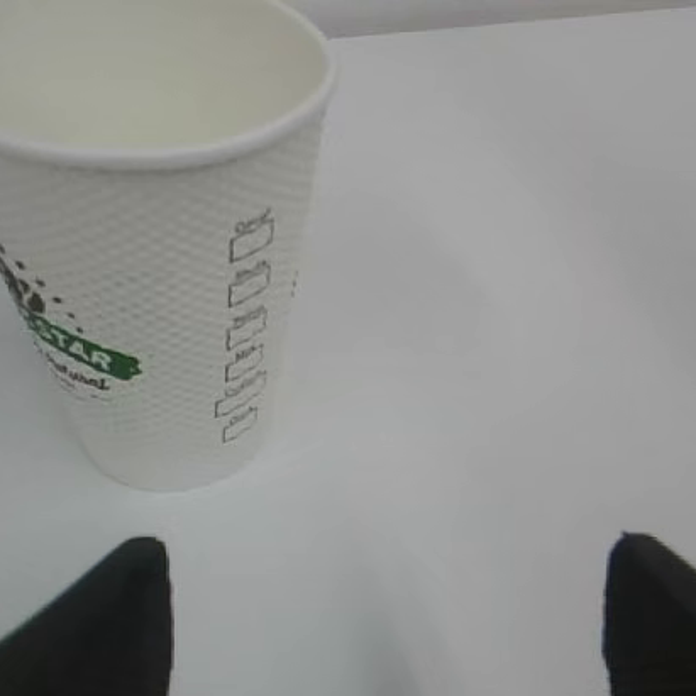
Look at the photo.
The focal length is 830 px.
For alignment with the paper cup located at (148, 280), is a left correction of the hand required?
Yes.

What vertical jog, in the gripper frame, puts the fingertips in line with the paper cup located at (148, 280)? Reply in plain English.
The up/down offset of the paper cup located at (148, 280) from the tool axis, in the gripper's own frame, is 1.2 in up.

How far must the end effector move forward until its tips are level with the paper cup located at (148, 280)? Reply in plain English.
The fingertips would come level with the paper cup located at (148, 280) after a forward move of 2.7 in.

